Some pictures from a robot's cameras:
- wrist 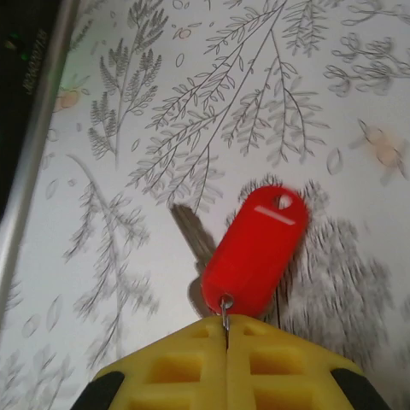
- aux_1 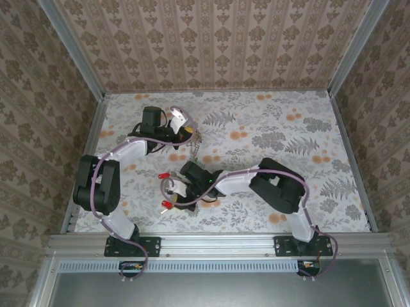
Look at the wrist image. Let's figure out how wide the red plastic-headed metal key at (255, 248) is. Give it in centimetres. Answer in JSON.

{"estimate_cm": 2}

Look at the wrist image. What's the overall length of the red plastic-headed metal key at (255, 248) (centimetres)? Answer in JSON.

{"estimate_cm": 4}

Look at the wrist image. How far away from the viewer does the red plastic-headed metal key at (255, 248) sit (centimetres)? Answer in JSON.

{"estimate_cm": 10}

